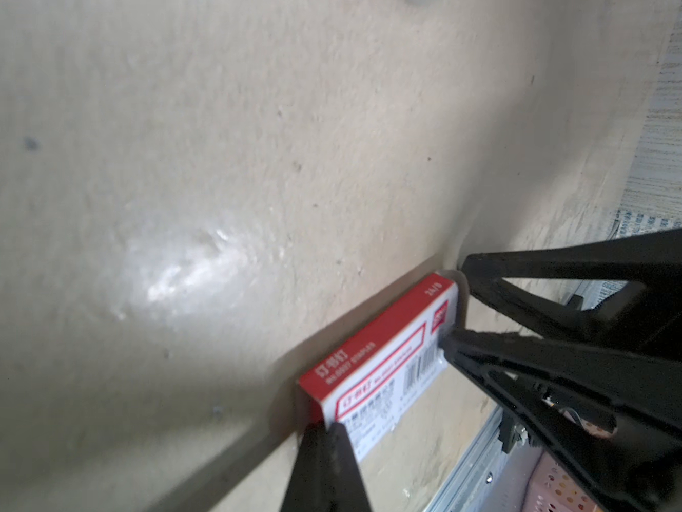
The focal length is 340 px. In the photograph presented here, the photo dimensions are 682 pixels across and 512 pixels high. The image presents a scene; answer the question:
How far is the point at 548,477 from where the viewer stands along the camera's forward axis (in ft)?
1.918

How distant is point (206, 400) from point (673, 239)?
158mm

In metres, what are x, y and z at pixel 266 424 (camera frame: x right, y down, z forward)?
(-0.020, 0.042, 0.093)

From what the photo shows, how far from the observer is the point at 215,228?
65 mm

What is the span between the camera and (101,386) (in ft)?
0.193

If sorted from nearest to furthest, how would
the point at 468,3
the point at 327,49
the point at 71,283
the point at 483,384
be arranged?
the point at 71,283 < the point at 327,49 < the point at 468,3 < the point at 483,384

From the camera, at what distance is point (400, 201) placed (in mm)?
107

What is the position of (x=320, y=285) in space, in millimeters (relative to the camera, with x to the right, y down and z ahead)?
(-6, 7, 92)

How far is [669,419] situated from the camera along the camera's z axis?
92 millimetres

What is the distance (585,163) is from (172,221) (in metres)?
0.312

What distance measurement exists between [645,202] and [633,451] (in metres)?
0.551

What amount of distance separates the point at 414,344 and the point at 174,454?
76mm

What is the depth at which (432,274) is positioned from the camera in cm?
13.2

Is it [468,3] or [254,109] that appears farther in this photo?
[468,3]

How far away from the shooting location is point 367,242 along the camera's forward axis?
3.96 inches

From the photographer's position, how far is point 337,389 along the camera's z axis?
92 millimetres

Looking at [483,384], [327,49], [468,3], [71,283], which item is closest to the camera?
[71,283]

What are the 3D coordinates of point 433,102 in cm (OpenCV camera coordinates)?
(2.8, -4.3, 10.4)

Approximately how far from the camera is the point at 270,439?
0.096 metres

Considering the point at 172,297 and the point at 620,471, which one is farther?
the point at 620,471

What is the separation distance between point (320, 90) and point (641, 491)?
14.7 cm

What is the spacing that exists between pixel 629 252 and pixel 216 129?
0.470ft
